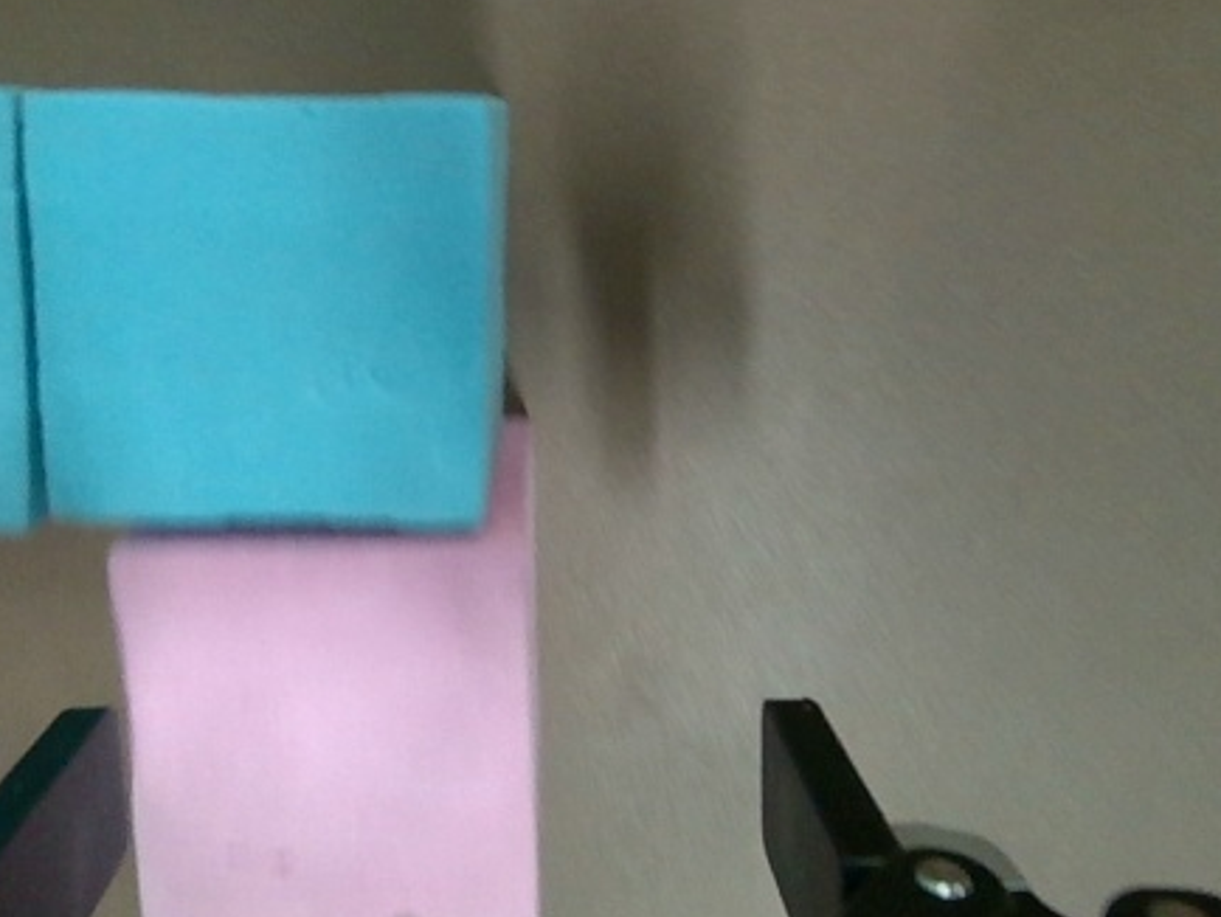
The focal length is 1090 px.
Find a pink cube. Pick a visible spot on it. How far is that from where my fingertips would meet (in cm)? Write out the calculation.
Where the fingertips would meet: at (443, 716), depth ~ 16.4 cm
Pink cube: at (330, 724), depth ~ 15.8 cm
Forward = object depth - fingertip depth = 15.8 - 16.4 = -0.6 cm
Right of the fingertips ~ -1.6 cm
Down from the fingertips ~ -0.1 cm
Distance = sqrt(forward**2 + right**2 + down**2) = sqrt((-0.6)**2 + (-1.6)**2 + (-0.1)**2) = 1.7 cm
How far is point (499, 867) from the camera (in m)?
0.162
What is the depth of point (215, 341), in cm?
14.7
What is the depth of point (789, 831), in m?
0.133
